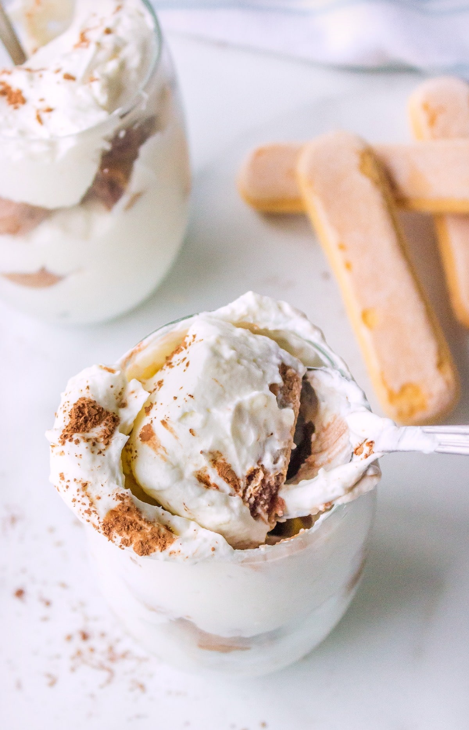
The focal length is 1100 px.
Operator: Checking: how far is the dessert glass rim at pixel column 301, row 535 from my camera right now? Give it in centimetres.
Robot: That's 26.7 centimetres.
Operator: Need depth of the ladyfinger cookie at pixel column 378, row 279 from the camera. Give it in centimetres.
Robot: It's roughly 39.6 centimetres from the lens.
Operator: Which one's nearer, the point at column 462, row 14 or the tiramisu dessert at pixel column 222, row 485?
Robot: The tiramisu dessert at pixel column 222, row 485, it seems.
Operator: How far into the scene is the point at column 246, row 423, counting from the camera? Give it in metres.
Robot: About 0.280 metres.
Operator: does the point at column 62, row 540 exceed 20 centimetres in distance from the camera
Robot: Yep.
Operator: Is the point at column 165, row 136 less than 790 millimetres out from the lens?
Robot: Yep.
